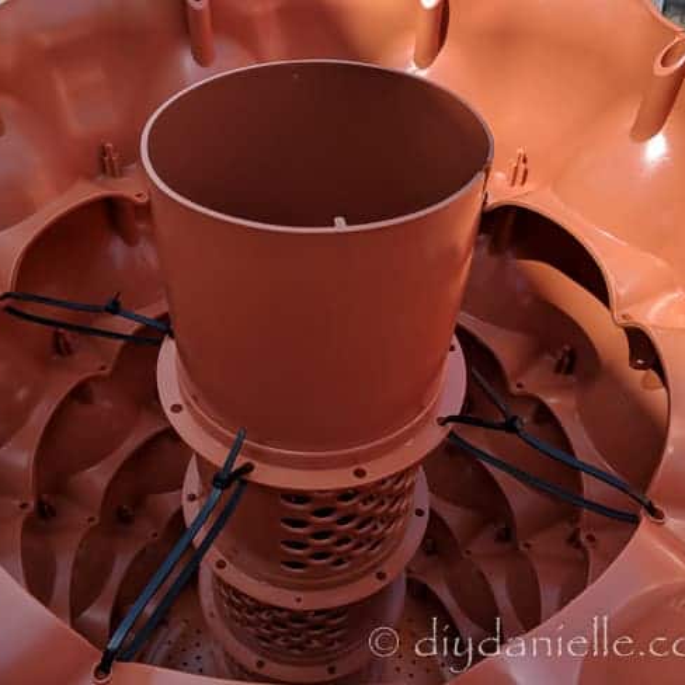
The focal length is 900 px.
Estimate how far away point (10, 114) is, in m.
0.610
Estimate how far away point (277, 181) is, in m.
0.487
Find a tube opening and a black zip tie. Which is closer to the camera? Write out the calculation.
Tube opening: pixel (315, 143), depth ≈ 47.6 cm
Black zip tie: pixel (173, 560), depth ≈ 38.2 cm
Comparison: 38.2 < 47.6
Closer to the camera: black zip tie
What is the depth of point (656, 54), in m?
0.563
